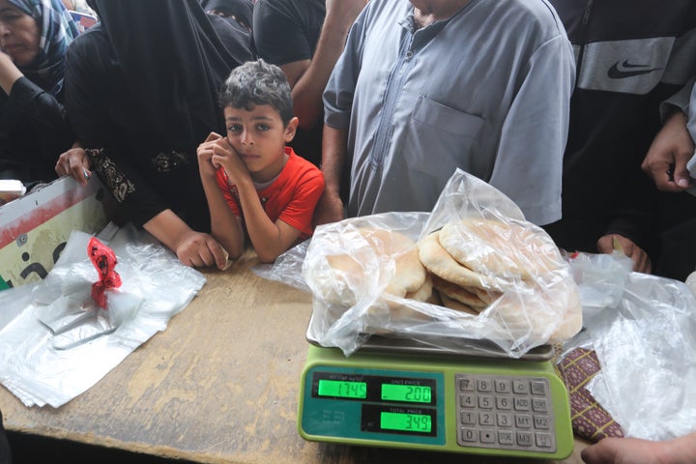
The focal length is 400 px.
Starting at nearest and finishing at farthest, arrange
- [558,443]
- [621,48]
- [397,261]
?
[558,443] → [397,261] → [621,48]

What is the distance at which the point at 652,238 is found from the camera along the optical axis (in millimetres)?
1051

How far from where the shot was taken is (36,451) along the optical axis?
0.82 m

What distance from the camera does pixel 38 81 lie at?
1222mm

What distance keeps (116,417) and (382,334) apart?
1.51 ft

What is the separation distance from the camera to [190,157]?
3.51ft

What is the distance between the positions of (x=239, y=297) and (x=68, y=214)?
517 mm

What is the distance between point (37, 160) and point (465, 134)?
1271 mm

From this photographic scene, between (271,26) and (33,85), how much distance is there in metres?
0.69

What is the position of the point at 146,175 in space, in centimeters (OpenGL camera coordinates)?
(-54, 15, -108)

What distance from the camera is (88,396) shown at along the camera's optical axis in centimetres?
69

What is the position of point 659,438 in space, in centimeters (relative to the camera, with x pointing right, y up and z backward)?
(45, -30, -58)

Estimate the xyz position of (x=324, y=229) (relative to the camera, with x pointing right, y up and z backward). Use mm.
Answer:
(-43, 4, -735)

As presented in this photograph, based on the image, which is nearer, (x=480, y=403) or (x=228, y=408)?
(x=480, y=403)

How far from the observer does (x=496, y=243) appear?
0.62m

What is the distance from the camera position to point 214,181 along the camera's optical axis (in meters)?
0.98

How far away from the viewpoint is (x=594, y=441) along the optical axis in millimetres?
592

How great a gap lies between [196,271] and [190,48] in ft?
1.81

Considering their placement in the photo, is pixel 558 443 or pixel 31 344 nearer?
pixel 558 443

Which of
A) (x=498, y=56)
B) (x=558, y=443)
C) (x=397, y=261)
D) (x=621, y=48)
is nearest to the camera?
(x=558, y=443)

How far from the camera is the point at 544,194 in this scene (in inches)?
31.6

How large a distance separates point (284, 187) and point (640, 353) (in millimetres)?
809

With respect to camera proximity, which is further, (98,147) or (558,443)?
(98,147)
